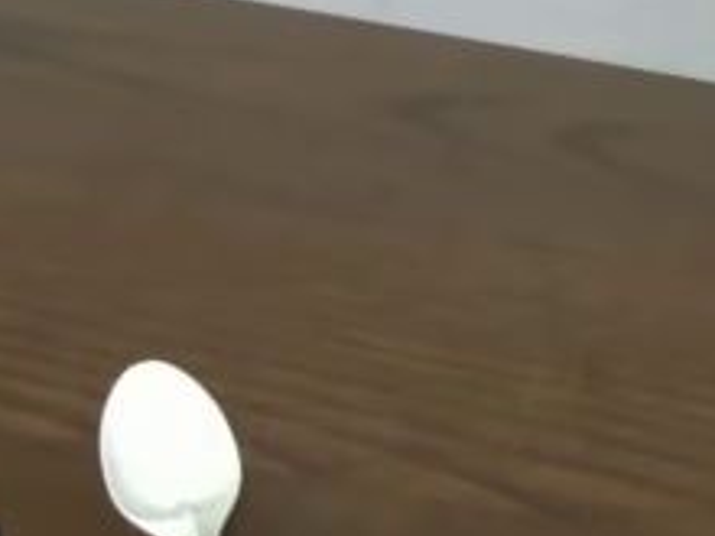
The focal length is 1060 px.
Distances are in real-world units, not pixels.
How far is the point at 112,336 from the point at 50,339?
0.02 m

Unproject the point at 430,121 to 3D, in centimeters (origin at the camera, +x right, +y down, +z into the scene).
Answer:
(3.7, -7.3, 51.9)

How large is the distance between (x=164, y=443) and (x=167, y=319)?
0.223 ft

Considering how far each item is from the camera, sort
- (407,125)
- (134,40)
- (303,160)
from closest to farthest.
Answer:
(303,160), (407,125), (134,40)

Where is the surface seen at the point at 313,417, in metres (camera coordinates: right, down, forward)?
(-0.013, 0.048, 0.348)

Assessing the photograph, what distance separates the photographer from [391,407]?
354 millimetres

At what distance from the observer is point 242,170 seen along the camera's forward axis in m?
0.46

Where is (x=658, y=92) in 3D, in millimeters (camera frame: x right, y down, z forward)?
(171, -100, 579)

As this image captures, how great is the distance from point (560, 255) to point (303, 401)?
0.14m

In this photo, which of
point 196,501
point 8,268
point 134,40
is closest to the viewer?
point 196,501

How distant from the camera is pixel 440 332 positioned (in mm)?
388

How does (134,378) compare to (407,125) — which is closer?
(134,378)

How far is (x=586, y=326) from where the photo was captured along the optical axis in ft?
1.31

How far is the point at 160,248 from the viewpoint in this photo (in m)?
0.41

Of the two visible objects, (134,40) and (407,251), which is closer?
(407,251)

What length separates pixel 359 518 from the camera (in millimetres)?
316

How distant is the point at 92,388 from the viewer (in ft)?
1.15

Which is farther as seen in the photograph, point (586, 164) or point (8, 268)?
point (586, 164)

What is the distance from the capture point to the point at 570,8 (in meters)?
0.59

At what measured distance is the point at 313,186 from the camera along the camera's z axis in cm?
46.0

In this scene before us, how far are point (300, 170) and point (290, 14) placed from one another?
6.62 inches

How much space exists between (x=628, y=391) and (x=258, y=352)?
131mm

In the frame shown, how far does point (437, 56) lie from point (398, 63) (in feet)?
0.09
